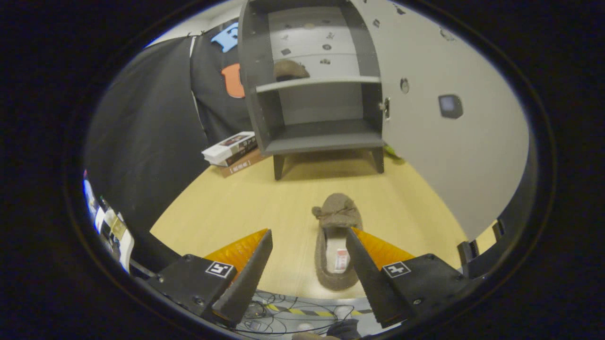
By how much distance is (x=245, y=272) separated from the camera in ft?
0.231

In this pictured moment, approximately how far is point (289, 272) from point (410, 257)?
23.0 centimetres

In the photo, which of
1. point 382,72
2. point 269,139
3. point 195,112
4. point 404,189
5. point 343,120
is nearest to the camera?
point 382,72

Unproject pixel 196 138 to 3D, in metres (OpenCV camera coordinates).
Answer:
(-0.762, -0.262, 0.824)

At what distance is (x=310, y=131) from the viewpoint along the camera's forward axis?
0.541 m

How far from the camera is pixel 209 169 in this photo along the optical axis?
679 millimetres

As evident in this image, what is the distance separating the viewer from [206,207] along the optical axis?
16.08 inches

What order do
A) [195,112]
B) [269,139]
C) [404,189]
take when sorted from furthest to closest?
[195,112]
[269,139]
[404,189]

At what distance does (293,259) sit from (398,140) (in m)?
0.382

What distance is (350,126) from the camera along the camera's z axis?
53.6 cm

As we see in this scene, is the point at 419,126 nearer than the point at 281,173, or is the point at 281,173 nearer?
the point at 419,126

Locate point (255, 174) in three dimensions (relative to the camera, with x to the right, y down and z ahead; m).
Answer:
(-0.200, 0.015, 0.574)

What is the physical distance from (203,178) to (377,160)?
2.455 feet

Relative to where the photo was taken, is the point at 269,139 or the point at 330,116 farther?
the point at 330,116

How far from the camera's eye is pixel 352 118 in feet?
2.052

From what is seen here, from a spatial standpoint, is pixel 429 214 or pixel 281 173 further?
pixel 281 173

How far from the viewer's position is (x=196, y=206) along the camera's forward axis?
416 mm

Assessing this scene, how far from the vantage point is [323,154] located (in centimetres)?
65.6

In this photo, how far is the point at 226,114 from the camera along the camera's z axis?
805 mm

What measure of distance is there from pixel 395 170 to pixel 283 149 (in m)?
0.398

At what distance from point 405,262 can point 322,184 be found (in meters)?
0.405

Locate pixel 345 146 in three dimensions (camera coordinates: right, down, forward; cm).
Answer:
(10.8, -8.2, 41.6)

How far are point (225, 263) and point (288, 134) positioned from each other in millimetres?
518
